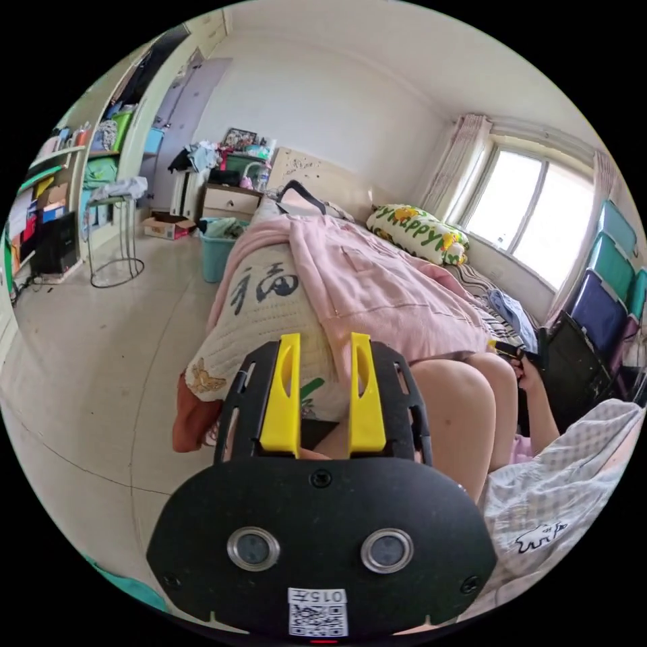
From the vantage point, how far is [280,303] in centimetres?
21.3

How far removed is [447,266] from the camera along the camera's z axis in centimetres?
161.7

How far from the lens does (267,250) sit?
0.345 metres

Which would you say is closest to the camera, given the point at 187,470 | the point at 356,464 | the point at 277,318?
the point at 356,464

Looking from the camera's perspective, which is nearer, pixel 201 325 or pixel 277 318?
pixel 277 318

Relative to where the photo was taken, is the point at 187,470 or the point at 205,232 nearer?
the point at 187,470

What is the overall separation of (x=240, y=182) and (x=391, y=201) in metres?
2.108

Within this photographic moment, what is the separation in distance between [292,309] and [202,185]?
84.84 inches

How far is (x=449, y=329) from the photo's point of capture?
320mm

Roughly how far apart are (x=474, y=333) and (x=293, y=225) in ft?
1.723

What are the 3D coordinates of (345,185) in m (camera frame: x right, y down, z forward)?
(0.259, -1.933, 2.086)

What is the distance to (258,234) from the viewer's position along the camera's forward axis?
1.402 ft

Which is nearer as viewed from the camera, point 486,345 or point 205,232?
point 486,345

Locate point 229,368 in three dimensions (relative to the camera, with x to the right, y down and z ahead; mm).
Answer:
(-122, 49, 216)

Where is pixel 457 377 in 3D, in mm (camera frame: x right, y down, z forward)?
(167, 61, 202)

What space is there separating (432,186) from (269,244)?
9.458 feet

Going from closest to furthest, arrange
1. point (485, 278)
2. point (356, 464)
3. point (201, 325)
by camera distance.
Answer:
1. point (356, 464)
2. point (201, 325)
3. point (485, 278)

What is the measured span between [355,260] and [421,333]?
0.190 m

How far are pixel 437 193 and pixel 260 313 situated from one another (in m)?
2.931

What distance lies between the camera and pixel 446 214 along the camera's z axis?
184.5cm

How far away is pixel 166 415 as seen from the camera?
1.487ft

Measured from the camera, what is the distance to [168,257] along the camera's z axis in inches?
43.27

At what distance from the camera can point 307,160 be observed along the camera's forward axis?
178.3cm
